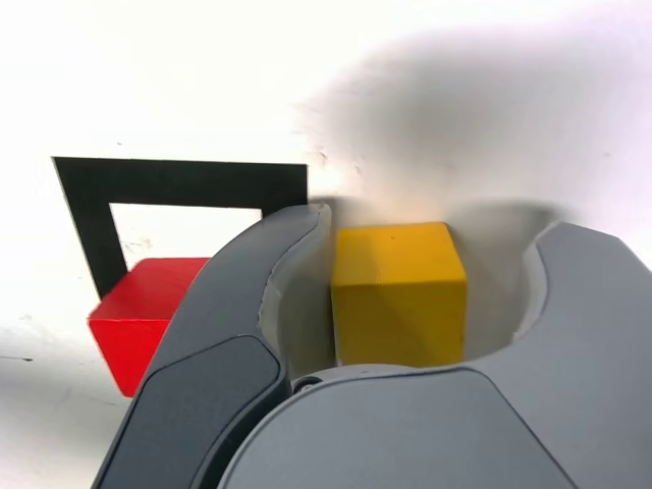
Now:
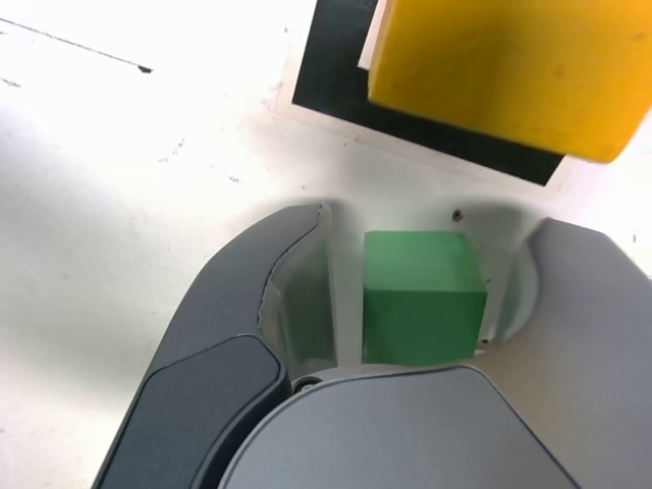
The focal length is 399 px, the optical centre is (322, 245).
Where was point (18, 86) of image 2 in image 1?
out of view
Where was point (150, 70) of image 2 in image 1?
[31, 360]
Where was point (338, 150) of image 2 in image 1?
hidden
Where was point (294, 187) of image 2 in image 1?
hidden
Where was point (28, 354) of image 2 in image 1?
out of view
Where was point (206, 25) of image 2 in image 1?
[49, 334]
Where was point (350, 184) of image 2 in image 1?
hidden
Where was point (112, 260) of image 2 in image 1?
[62, 458]
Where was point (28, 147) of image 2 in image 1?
out of view
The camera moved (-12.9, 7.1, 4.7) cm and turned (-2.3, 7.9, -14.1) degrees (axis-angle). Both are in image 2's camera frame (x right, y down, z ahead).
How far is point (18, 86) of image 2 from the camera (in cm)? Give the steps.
Match in image 1: out of view, so can't triangulate
Depth ≈ 14.5 cm
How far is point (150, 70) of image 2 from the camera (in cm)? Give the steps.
Match in image 1: (31, 360)
Lens distortion: small
Without the rotation = (31, 360) rotated by (2.3, -7.9, 14.1) degrees = (-81, 266)
Parallax in x = -81 − 150 = -231 px
Pixels from centre = -81 − 322 = -403 px
Depth = (focal length × move right − pixels from centre × move ahead) / parallax = (399 × (-12.9) − (-403) × 4.7) / (-231) = (-5147.1 − (-1894.1)) / (-231) = -3253 / (-231) = 14.1 cm
